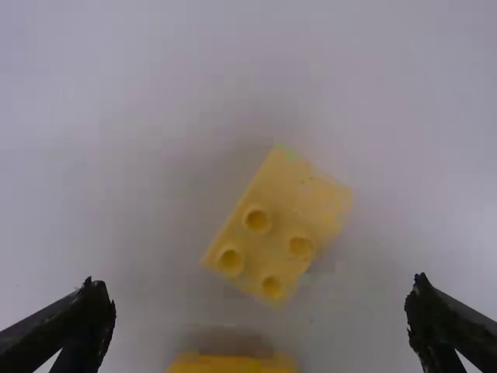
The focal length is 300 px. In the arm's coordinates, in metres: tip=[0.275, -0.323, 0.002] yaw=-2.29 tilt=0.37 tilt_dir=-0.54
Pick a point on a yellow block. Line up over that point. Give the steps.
Yellow block: at (269, 233)
Spot straight below the gripper: (258, 289)
Offset right in the picture: about 0.004 m
Offset up in the picture: about 0.020 m
Picture right, in the arm's axes = (cos(yaw), sin(yaw)) = (cos(-2.29), sin(-2.29)) = (-0.659, -0.752)
Picture up, in the arm's axes = (-sin(yaw), cos(yaw)) = (0.752, -0.659)
Move = offset right * picture right + offset up * picture up = 0.004 * (-0.659, -0.752) + 0.020 * (0.752, -0.659) = (0.012, -0.016) m
Target = tip + move = (0.275, -0.323) + (0.012, -0.016) = (0.287, -0.339) m
Distance to move = sqrt(0.012^2 + (-0.016)^2) = 0.02000 m
Already lined up (within 0.02 m)? 0.02000 >= 0.02, so no
